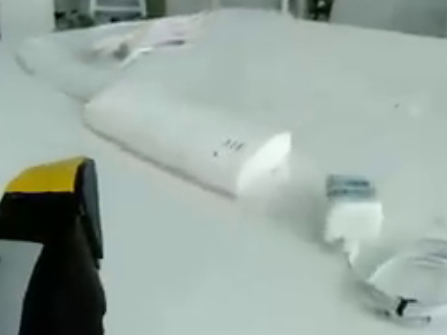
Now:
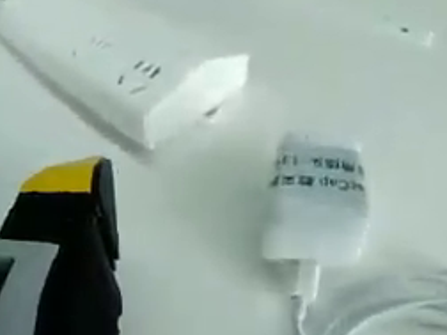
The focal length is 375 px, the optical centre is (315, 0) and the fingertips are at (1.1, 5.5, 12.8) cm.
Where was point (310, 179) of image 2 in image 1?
[345, 191]
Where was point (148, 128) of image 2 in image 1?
[239, 183]
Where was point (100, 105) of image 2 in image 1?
[199, 172]
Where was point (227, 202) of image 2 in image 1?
[296, 217]
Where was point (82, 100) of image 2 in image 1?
[182, 169]
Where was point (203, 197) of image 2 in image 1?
[278, 216]
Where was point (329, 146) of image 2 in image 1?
[354, 175]
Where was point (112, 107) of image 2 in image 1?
[210, 172]
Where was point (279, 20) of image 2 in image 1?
[304, 106]
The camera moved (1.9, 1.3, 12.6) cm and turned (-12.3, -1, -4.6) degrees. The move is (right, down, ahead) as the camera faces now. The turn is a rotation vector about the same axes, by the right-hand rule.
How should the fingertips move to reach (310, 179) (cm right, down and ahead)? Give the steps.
In image 1: (345, 191)
Lens distortion: too large to triangulate
Estimated depth ≈ 12.0 cm
Right of the camera ≈ -0.2 cm
Down from the camera ≈ 6.2 cm
Offset = (right, down, depth) - fingertips = (-0.2, 6.2, 12.0) - (1.1, 5.5, 12.8) = (-1.3, 0.7, -0.8) cm
Between the fingers? yes
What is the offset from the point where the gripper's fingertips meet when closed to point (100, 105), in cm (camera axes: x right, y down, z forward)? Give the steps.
In image 1: (199, 172)
Lens distortion: too large to triangulate
Estimated depth ≈ 17.0 cm
Right of the camera ≈ -11.5 cm
Down from the camera ≈ 5.6 cm
Offset = (right, down, depth) - fingertips = (-11.5, 5.6, 17.0) - (1.1, 5.5, 12.8) = (-12.6, 0.1, 4.2) cm
Between the fingers? no
